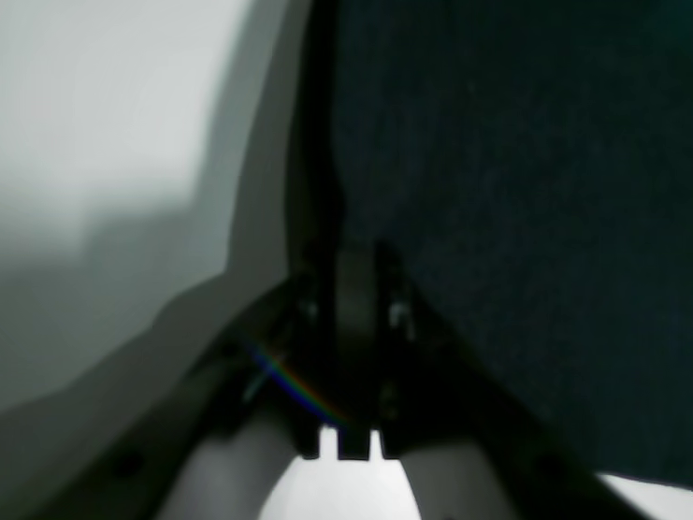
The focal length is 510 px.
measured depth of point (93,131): 10.2 centimetres.
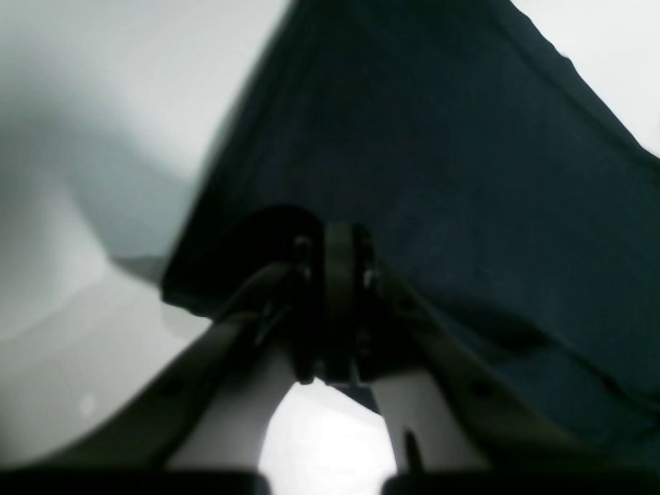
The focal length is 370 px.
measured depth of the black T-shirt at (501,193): 27.7 centimetres.
